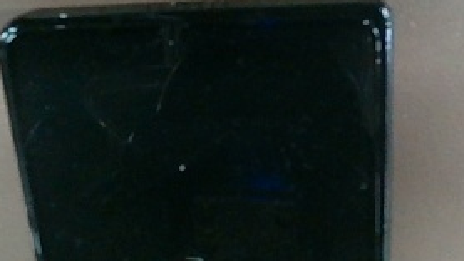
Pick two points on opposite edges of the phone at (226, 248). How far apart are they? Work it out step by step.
Real size ≈ 6.9 cm
Opposite edges: (37, 250), (386, 248)
Size in pixels = √((386 - 37)² + (250 - 248)²) = 349 px
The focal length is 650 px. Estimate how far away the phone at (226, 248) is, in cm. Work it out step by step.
Depth = focal length × real size / size in pixels = 650 × 6.9 / 349 = 12.9 cm
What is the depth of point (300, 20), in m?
0.11
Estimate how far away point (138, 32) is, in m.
0.11
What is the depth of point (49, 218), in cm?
12.7
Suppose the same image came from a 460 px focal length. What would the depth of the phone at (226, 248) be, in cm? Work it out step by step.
Depth = focal length × real size / size in pixels = 460 × 6.9 / 349 = 9.1 cm
